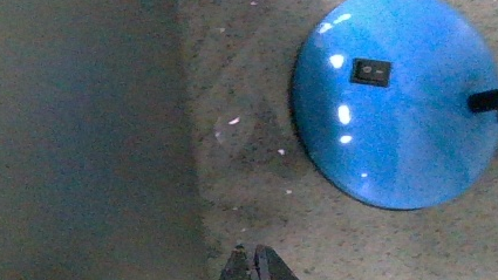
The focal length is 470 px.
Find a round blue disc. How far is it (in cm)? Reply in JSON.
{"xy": [388, 70], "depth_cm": 26.5}
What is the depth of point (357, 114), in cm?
27.4
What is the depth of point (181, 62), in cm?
27.3
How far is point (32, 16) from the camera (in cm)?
9.6
